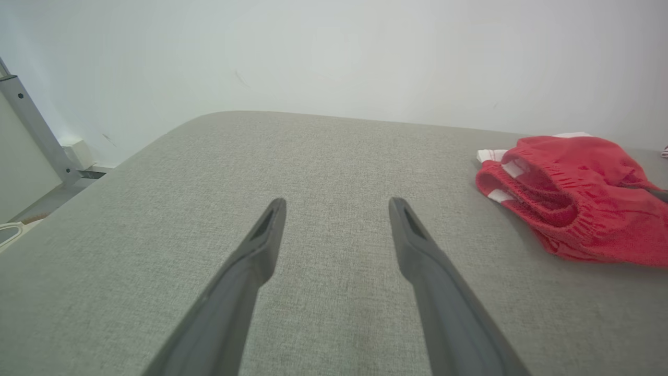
In this picture, how far from the camera is the point at (499, 32)?
(A) 0.47 metres
(B) 0.29 metres
(A)

Say whether the point at (443, 55) sits closer to the lens than the point at (175, 174) does.
(A) No
(B) Yes
(A)

please estimate depth for the point at (527, 121)
(A) 1.08 metres
(B) 0.56 metres
(B)

More than 0.6 metres between the camera and the point at (474, 145)?
(A) Yes
(B) No
(B)

Where along the depth axis is the point at (514, 248), counting from the camera?
(A) 0.38 metres
(B) 0.21 metres
(C) 0.11 metres
(D) 0.06 metres
(B)

